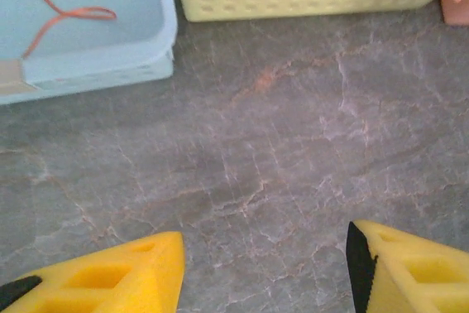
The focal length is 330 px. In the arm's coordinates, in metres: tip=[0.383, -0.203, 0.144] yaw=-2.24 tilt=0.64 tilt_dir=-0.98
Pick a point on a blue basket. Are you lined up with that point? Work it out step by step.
Blue basket: pixel (165, 27)
Spot straight below the gripper: (224, 199)
Offset right in the image ~ -0.035 m
Offset up in the image ~ 0.082 m
Image right, in the arm's axes = (cos(yaw), sin(yaw)) = (cos(-2.24), sin(-2.24)) = (-0.620, -0.784)
Image up, in the arm's axes = (-sin(yaw), cos(yaw)) = (0.784, -0.620)
Move = offset right * image right + offset up * image up = -0.035 * (-0.620, -0.784) + 0.082 * (0.784, -0.620) = (0.086, -0.023) m
Goal = tip + move = (0.383, -0.203) + (0.086, -0.023) = (0.469, -0.226) m
Distance to move = sqrt(0.086**2 + (-0.023)**2) = 0.089 m
Lined up (within 0.02 m)? 0.089 >= 0.02, so no
